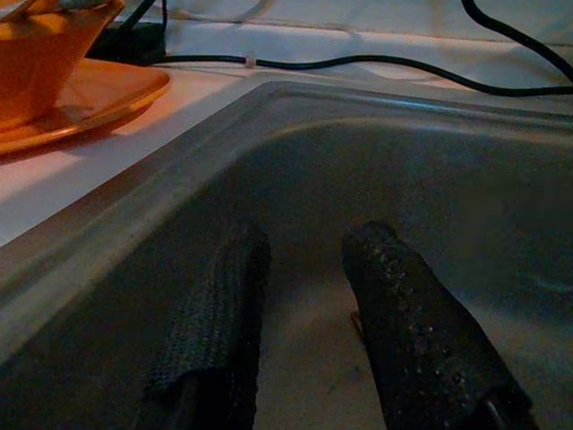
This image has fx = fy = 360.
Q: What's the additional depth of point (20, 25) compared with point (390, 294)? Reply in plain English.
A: From the camera, point (20, 25) is more distant than point (390, 294) by 0.090m.
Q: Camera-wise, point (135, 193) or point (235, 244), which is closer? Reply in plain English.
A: Comparing point (135, 193) with point (235, 244), the nearer to the camera is point (235, 244).
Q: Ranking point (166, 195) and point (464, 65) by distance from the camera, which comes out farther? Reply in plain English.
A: Comparing how far point (166, 195) and point (464, 65) are from the camera, the farther is point (464, 65).
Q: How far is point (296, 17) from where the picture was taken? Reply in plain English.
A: Relative to the camera, point (296, 17) sits at a depth of 0.328m.
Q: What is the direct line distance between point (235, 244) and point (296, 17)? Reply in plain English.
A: A straight line from point (235, 244) to point (296, 17) would be 0.304m long.
